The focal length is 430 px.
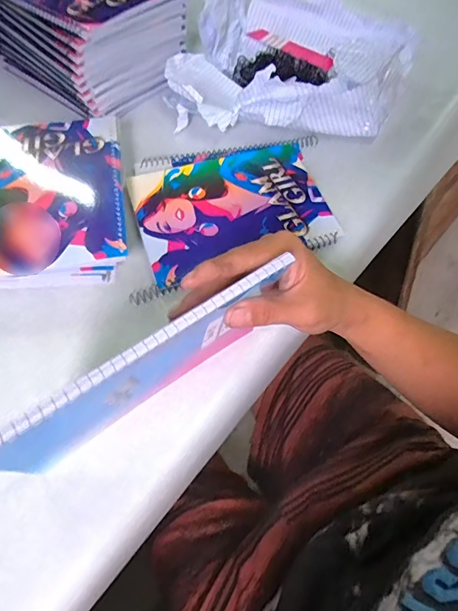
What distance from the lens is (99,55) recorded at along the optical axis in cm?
45.9

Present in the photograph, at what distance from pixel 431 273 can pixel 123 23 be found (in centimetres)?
125.1

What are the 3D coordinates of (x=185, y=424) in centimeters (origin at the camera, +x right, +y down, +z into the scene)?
(-3.4, 9.3, 35.1)

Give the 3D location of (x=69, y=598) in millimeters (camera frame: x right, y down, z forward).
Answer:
(-104, 190, 302)

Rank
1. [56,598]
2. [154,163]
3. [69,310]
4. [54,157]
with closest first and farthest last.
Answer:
[56,598], [69,310], [54,157], [154,163]

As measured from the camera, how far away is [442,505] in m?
0.393

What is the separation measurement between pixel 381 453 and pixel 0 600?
13.05 inches

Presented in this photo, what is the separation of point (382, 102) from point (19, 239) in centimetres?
42.8

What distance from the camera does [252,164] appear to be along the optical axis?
1.565 ft

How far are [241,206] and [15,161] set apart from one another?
234mm

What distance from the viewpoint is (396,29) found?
0.525 meters

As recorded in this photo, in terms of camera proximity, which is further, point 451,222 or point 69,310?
point 451,222

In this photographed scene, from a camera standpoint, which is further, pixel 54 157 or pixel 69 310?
pixel 54 157

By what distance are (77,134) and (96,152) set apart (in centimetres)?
3.8

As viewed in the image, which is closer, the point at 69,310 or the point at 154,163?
the point at 69,310

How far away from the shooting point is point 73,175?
429mm

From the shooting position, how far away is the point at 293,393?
0.512m

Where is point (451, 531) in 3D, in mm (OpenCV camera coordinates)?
(139, 140, 274)

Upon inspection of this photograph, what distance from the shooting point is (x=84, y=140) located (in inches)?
17.78

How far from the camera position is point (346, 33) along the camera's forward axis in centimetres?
57.1

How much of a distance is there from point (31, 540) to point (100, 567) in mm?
51

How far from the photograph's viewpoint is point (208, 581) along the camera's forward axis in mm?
417

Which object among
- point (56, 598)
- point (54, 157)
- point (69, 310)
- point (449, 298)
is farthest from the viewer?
point (449, 298)
